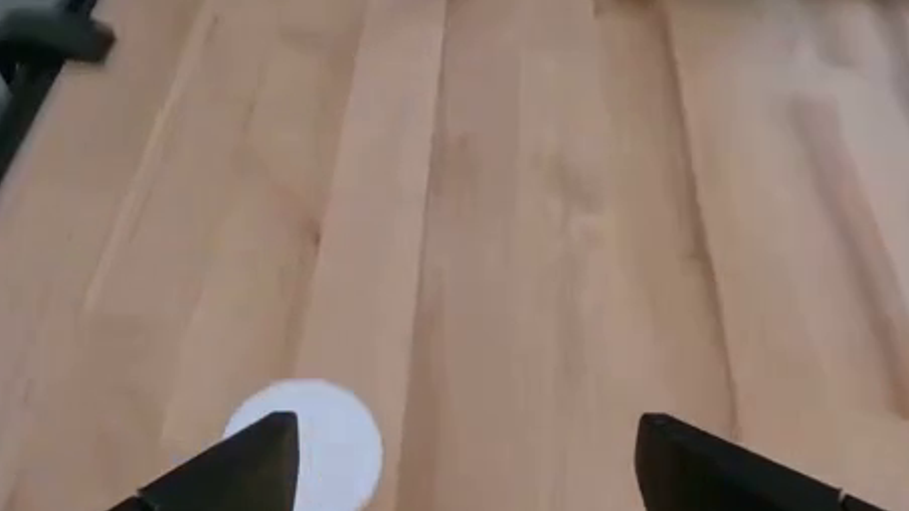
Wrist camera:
Input: What two moves in the plane normal to the approach direction would put the TCP in line with the white cap @ column 340, row 439, in cm? Use signs: + is right and up.
Output: (-3.2, -3.8)
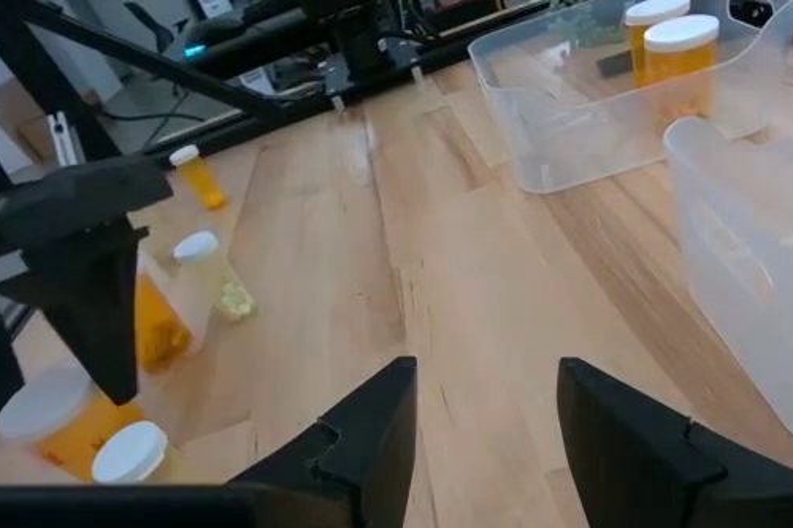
Input: What two moves in the plane normal to the approach direction would put the TCP in line with the white cap @ column 129, row 457, in cm? Count right and up as positive.
Output: (-13.1, -7.2)
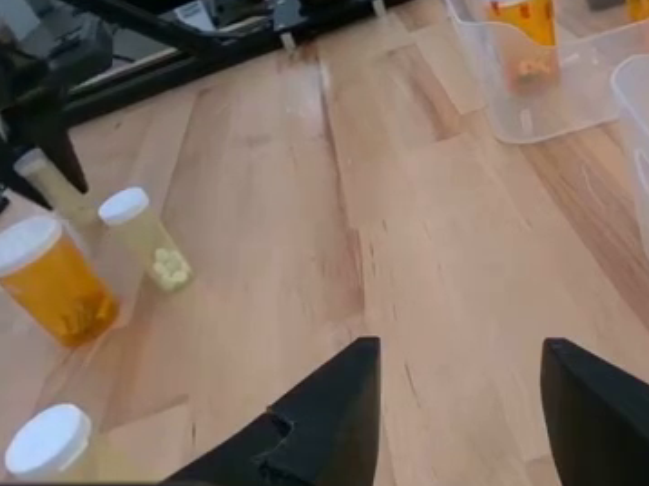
Input: What two moves in the plane normal to the approach direction would put the TCP in line with the white cap @ column 48, row 445, in cm? Positive means right and up.
Output: (-13.1, -7.0)
